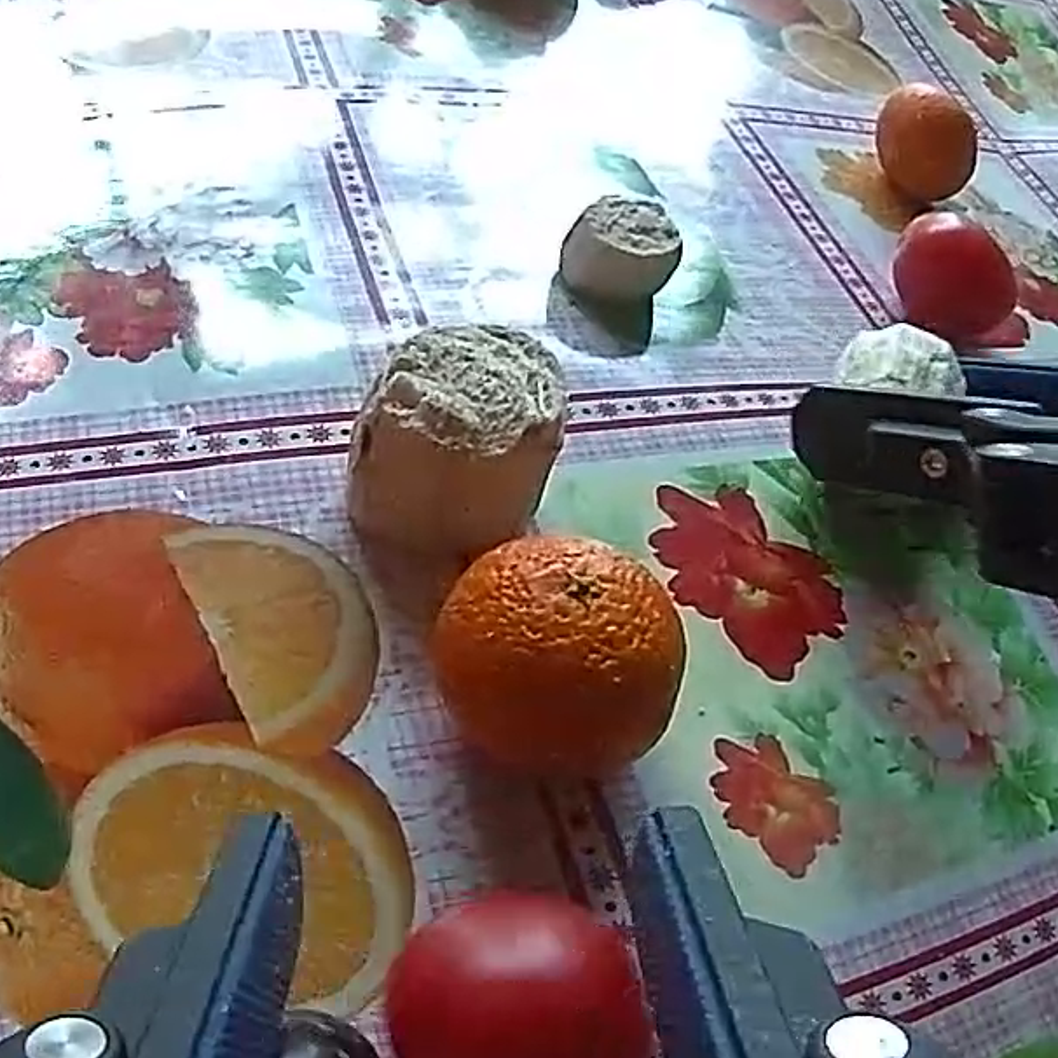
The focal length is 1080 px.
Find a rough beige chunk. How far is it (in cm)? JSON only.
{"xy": [463, 412], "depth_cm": 16.6}
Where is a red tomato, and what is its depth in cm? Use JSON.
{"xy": [521, 1034], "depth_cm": 11.0}
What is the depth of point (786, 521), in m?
0.20
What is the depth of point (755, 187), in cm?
28.0
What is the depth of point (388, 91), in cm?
27.3
